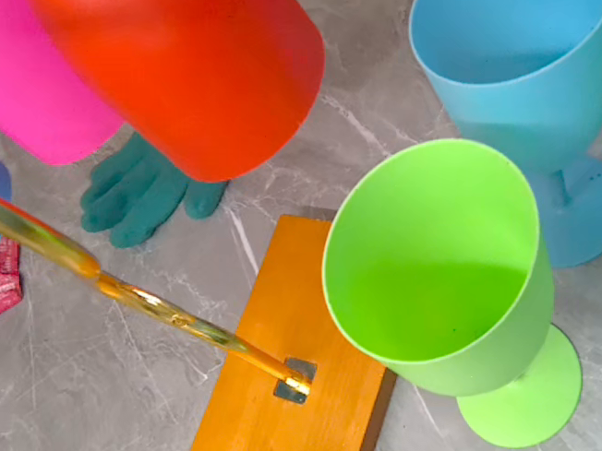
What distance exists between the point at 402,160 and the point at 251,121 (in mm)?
58

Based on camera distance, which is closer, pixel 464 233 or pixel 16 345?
pixel 464 233

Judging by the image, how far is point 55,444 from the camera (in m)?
0.507

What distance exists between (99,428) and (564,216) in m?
0.371

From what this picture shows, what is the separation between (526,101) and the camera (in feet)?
0.790

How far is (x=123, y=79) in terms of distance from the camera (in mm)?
228

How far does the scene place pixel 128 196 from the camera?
565mm

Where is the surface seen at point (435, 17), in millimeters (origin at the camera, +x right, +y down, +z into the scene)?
(61, -84, 281)

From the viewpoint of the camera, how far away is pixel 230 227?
0.515 metres

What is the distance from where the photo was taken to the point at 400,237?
0.266 metres

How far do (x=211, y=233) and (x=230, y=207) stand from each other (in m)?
0.025

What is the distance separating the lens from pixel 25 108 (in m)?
0.302

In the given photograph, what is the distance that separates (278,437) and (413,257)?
169 millimetres

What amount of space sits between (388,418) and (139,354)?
0.221m

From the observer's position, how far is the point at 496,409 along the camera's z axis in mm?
338

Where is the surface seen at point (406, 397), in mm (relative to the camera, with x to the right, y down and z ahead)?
(67, 101, 373)

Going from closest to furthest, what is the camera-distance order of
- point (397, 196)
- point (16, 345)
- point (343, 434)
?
point (397, 196)
point (343, 434)
point (16, 345)

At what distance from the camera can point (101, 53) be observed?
0.223 meters

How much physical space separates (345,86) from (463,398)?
0.876ft

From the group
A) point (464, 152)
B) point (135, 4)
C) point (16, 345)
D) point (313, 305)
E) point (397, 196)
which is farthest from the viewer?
point (16, 345)

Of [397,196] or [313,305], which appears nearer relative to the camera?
[397,196]

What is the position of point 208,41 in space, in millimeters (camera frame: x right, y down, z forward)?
(-28, -55, 223)

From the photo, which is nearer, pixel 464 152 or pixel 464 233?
pixel 464 152
